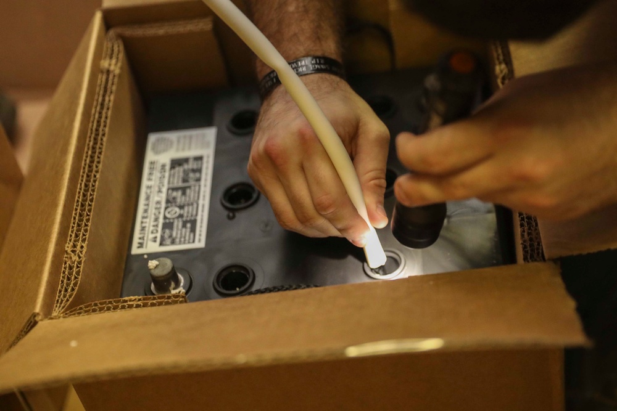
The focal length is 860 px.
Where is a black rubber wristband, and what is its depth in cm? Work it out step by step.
Location: (302, 71)
Opposite edges: (259, 84), (340, 61)
Size in the image = √((340 - 259)² + (84 - 61)²) = 84 px
Physical size ≈ 7.2 cm
Distance from the camera = focal length × physical size / size in the image = 860 × 7.2 / 84 = 73.7 cm
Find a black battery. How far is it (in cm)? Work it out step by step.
Location: (251, 217)
Opposite edges: (140, 198), (498, 214)
Size in the image = √((498 - 140)² + (214 - 198)²) = 358 px
Physical size ≈ 31.2 cm
Distance from the camera = focal length × physical size / size in the image = 860 × 31.2 / 358 = 74.9 cm
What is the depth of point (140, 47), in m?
0.833
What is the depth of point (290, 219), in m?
0.683
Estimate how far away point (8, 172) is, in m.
0.816
